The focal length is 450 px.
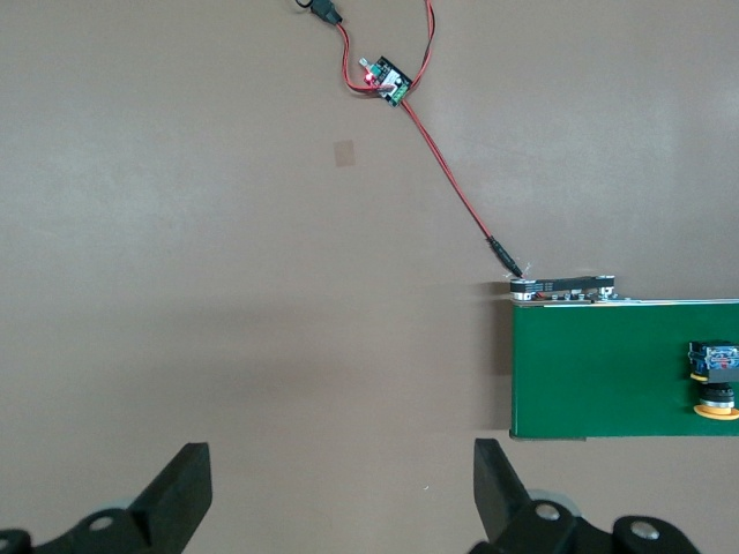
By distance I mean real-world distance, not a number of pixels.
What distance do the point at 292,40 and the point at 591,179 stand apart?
1.278 ft

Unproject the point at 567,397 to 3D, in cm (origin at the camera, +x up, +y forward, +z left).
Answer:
(-12.6, 48.7, -21.2)

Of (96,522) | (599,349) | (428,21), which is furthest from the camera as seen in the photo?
(428,21)

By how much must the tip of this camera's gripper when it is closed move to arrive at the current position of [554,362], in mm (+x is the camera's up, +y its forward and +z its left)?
(-26, 320, -208)

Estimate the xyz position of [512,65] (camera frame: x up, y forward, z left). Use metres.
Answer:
(0.252, 0.516, -0.161)

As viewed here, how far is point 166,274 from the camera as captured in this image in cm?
56.5

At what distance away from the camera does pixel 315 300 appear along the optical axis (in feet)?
1.84

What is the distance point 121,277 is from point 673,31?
72.0cm

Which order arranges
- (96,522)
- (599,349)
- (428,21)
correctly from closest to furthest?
(96,522) → (599,349) → (428,21)

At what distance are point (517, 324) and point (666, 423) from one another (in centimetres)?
19.4

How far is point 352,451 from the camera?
1.906 ft

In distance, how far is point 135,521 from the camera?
108 millimetres

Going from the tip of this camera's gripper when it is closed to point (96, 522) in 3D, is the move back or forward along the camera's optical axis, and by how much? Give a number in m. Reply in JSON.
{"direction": "back", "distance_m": 0.061}

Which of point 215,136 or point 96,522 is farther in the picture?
point 215,136

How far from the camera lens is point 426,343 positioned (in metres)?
0.56

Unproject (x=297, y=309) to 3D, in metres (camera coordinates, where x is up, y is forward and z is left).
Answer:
(-0.035, 0.563, 0.095)

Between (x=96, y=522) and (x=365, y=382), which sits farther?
(x=365, y=382)

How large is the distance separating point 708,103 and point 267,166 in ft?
1.70

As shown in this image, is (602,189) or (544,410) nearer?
(544,410)

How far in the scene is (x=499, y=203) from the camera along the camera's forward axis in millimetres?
535

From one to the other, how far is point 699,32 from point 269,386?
2.147 ft

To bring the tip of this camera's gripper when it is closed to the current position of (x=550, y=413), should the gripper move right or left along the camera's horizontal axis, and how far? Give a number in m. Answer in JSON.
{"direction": "right", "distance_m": 0.205}

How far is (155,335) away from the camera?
0.57 metres

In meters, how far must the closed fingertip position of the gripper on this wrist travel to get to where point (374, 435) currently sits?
0.43

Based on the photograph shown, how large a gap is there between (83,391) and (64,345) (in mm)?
66

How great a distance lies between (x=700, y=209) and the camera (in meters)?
0.52

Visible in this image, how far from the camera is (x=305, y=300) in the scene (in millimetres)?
561
